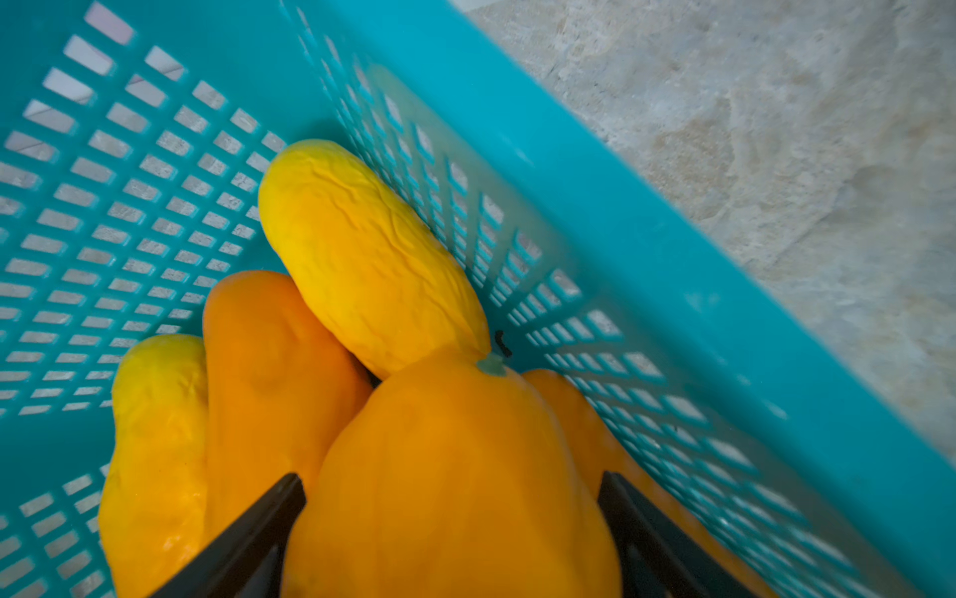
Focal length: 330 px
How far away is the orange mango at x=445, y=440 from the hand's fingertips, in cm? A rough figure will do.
Around 3 centimetres.
